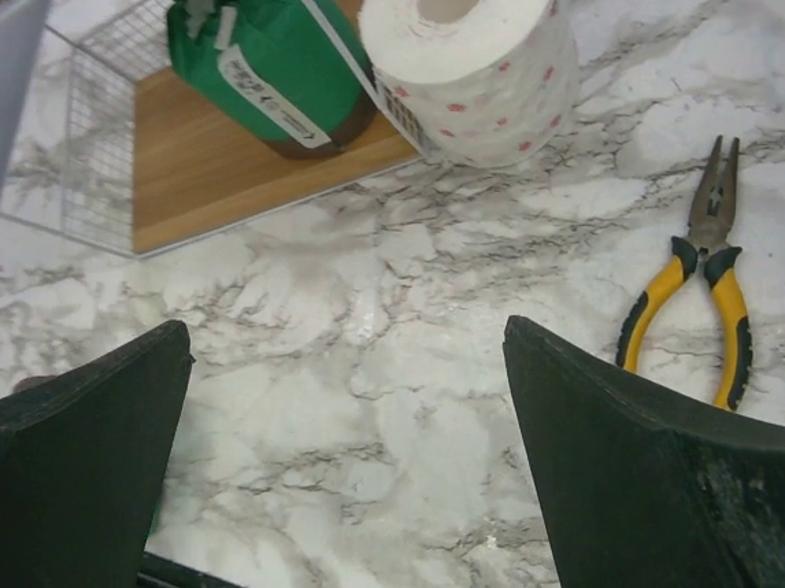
Someone faces the lens and wants the white roll at (x=465, y=26). Starting from the green roll at (x=245, y=43), which way should they reach, their left or right?
(a) left (b) right
=> a
If this image were spun half a turn, would the gripper appear left of the green roll at (x=245, y=43)?
(a) yes (b) no
=> a
